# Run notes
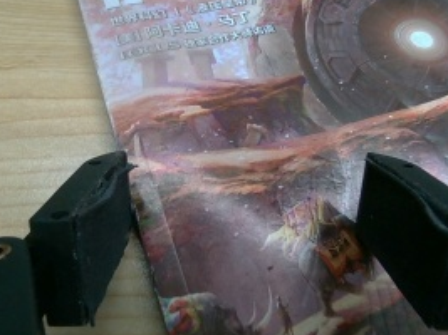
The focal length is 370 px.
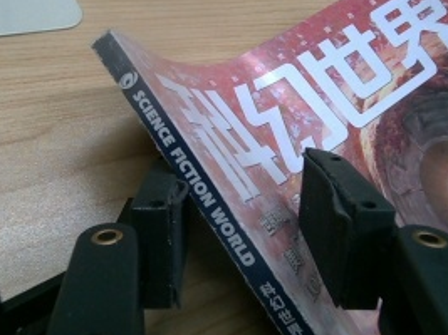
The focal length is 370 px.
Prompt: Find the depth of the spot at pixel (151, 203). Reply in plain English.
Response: The depth of the spot at pixel (151, 203) is 70 millimetres.

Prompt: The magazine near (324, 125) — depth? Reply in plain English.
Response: The camera's distance to the magazine near (324, 125) comes out to 138 millimetres.

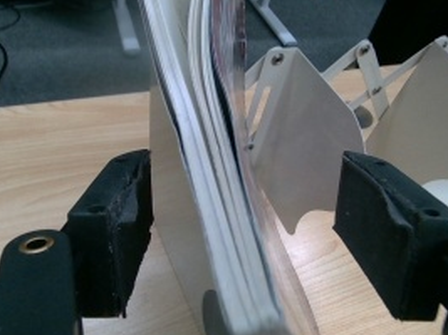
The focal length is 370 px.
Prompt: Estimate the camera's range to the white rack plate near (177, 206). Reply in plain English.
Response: The distance between the lens and the white rack plate near (177, 206) is 235 millimetres.

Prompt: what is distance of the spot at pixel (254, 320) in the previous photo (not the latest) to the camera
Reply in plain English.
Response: Seen from the camera, the spot at pixel (254, 320) in the previous photo (not the latest) lies at a depth of 101 millimetres.

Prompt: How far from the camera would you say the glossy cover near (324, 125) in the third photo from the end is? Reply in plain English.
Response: Along the camera's viewing axis, the glossy cover near (324, 125) in the third photo from the end is 126 millimetres out.

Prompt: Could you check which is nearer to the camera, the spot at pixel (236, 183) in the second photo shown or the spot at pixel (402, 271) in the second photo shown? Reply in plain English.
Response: From the camera's viewpoint, the closer of the spot at pixel (236, 183) in the second photo shown and the spot at pixel (402, 271) in the second photo shown is the spot at pixel (402, 271) in the second photo shown.

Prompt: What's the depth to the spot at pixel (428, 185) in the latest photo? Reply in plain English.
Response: The distance between the lens and the spot at pixel (428, 185) in the latest photo is 406 millimetres.

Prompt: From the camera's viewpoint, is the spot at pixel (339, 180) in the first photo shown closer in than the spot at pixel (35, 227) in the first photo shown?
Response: No

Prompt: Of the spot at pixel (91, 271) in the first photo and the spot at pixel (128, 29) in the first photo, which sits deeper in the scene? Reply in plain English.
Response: Ranking the spot at pixel (91, 271) in the first photo and the spot at pixel (128, 29) in the first photo by depth, the farther comes out as the spot at pixel (128, 29) in the first photo.

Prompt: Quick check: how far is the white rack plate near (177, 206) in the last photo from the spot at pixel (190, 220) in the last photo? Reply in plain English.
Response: Going straight from the white rack plate near (177, 206) in the last photo to the spot at pixel (190, 220) in the last photo covers 24 millimetres.

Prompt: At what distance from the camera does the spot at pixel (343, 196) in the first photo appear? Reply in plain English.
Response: In camera coordinates, the spot at pixel (343, 196) in the first photo has a depth of 114 millimetres.

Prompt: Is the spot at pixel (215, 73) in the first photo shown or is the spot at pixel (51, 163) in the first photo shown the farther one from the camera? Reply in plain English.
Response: Between the spot at pixel (215, 73) in the first photo shown and the spot at pixel (51, 163) in the first photo shown, the more distant from the lens is the spot at pixel (215, 73) in the first photo shown.

